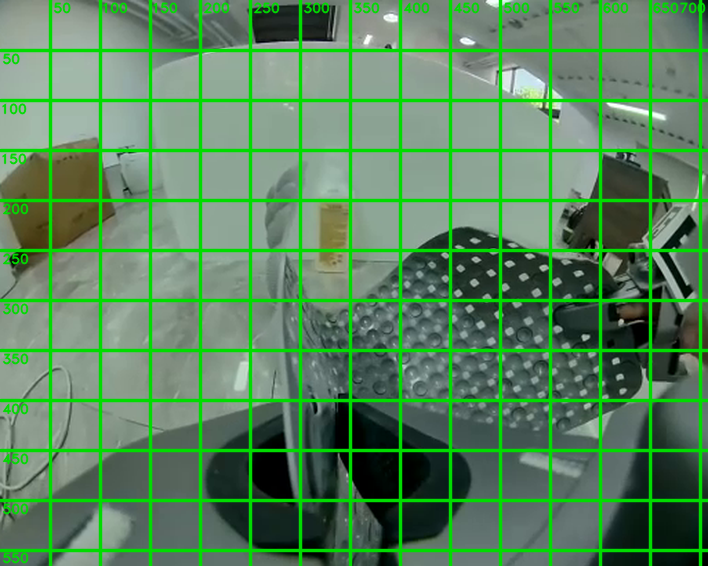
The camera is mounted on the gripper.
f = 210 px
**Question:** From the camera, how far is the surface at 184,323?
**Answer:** 366mm

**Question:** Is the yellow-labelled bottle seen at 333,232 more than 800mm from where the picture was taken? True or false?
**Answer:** false

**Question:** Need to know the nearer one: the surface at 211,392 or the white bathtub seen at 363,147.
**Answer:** the surface at 211,392

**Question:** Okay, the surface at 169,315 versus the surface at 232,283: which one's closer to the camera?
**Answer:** the surface at 169,315

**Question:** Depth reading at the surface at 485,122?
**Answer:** 430mm

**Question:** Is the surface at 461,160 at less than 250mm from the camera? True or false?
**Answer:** false

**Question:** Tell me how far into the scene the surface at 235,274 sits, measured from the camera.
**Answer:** 528mm

